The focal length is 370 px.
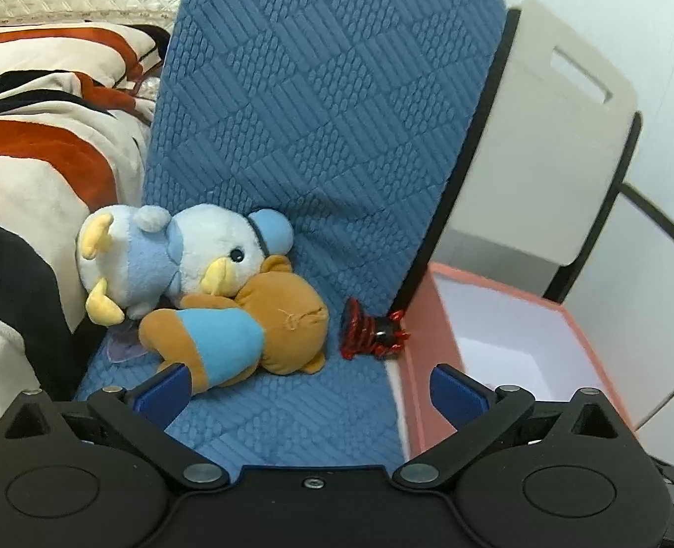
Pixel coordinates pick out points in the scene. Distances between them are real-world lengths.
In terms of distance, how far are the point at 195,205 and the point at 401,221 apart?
25.1 cm

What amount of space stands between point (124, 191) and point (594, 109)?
27.77 inches

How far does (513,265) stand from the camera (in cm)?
76.8

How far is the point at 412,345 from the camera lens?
19.11 inches

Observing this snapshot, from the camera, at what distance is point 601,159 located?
0.47 meters

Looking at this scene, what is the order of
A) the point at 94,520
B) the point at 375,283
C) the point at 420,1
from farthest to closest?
the point at 375,283 > the point at 420,1 > the point at 94,520

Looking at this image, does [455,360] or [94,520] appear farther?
[455,360]

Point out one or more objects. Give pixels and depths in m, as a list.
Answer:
- light blue shirt [241,336]: 0.358 m
- blue quilted mat [314,137]: 0.404 m
- pink box [428,351]: 0.439 m

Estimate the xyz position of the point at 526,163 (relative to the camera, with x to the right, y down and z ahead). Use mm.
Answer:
(264, -154, 453)

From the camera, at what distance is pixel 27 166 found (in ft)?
0.96

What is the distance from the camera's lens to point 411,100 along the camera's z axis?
0.39m

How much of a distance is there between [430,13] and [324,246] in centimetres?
33.0

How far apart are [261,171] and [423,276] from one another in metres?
0.27

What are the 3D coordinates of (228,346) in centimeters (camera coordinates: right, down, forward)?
(-10.4, 7.0, 34.5)

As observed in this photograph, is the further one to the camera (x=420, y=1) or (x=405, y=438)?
(x=405, y=438)

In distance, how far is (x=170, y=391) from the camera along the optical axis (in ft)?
0.36

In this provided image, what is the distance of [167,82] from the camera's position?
34.5 centimetres

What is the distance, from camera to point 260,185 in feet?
1.40
